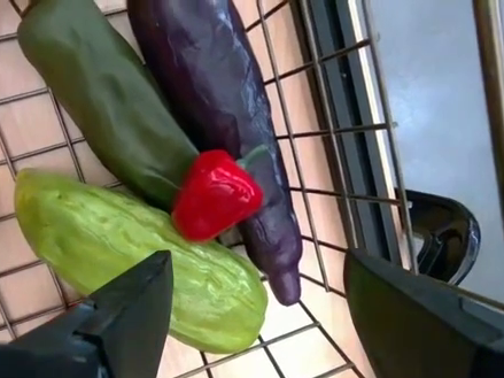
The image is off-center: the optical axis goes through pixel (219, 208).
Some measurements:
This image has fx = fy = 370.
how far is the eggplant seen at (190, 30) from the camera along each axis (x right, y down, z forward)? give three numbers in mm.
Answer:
(-11, -69, 145)
